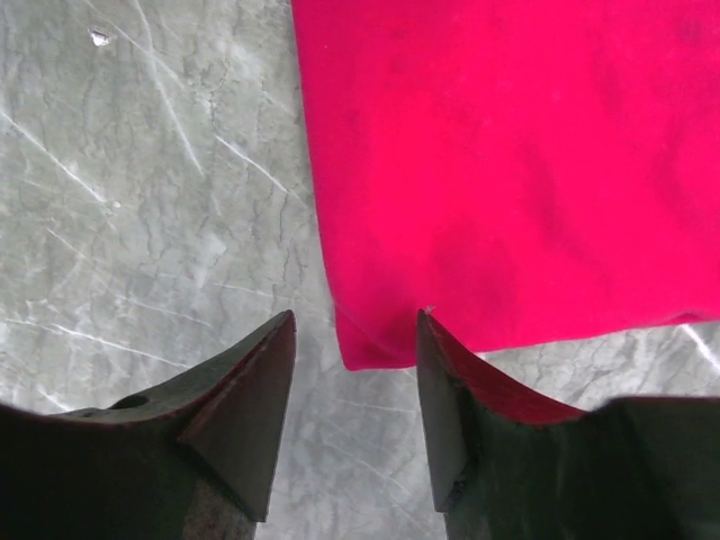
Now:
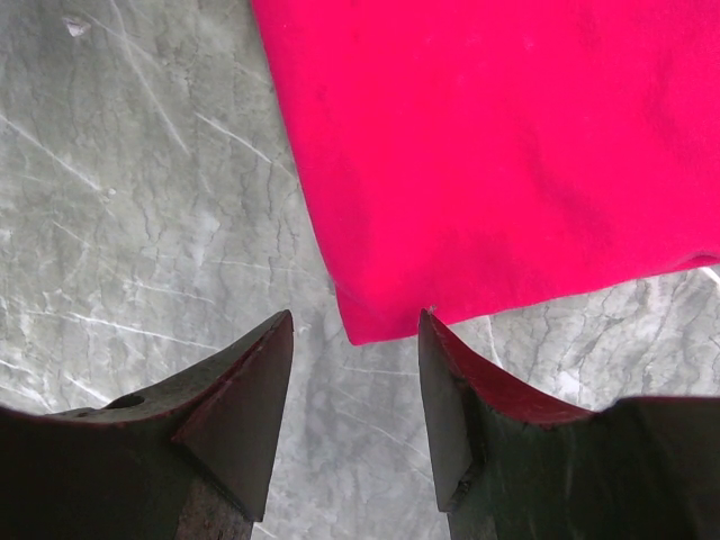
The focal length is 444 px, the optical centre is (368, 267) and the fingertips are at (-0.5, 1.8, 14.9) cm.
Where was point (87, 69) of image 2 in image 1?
[106, 79]
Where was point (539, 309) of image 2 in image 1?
[532, 356]
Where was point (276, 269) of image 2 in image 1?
[279, 297]
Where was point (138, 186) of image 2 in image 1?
[146, 202]
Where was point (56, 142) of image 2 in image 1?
[63, 149]
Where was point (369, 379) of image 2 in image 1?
[360, 413]
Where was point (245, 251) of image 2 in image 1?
[250, 277]
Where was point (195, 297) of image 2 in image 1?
[191, 319]
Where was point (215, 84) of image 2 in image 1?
[239, 110]
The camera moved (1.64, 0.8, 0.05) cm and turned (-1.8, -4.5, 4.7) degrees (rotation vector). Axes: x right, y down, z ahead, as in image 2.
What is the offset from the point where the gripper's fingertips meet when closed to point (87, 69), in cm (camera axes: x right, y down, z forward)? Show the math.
Match in image 1: (106, 79)
Lens distortion: small
With the camera's turn undone = (106, 79) rotated by (1.8, 4.5, -4.7) degrees = (134, 91)
Shift in x = 134 - 87 = 47 px
Pixels from centre = 134 - 368 = -234 px
Depth = (focal length * move right - pixels from centre * move ahead) / shift = (444 * 1.64 - (-234) * 0.05) / 47 = (728.16 - (-11.7)) / 47 = 739.86 / 47 = 15.7 cm
Right of the camera: about -10.1 cm
Down from the camera: about -7.1 cm
Offset = (right, down, depth) - fingertips = (-10.1, -7.1, 15.7) - (-0.5, 1.8, 14.9) = (-9.6, -8.9, 0.8) cm
Would the fingertips close on that exact spot? no
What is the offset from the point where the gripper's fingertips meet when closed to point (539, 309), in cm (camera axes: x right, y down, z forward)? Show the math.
Match in image 1: (532, 356)
Lens distortion: small
With the camera's turn undone = (532, 356) rotated by (1.8, 4.5, -4.7) degrees = (578, 329)
Shift in x = 578 - 539 = 39 px
Pixels from centre = 578 - 368 = 210 px
Depth = (focal length * move right - pixels from centre * move ahead) / shift = (444 * 1.64 - 210 * 0.05) / 39 = (728.16 - 10.5) / 39 = 717.66 / 39 = 18.4 cm
Right of the camera = (x - centre x) * depth / focal length = (539 - 368) * 18.4 / 444 = 7.1 cm
Down from the camera = (y - centre y) * depth / focal length = (309 - 267) * 18.4 / 444 = 1.7 cm
Offset = (right, down, depth) - fingertips = (7.1, 1.7, 18.4) - (-0.5, 1.8, 14.9) = (7.6, -0.1, 3.5) cm
Would the fingertips close on that exact spot? no
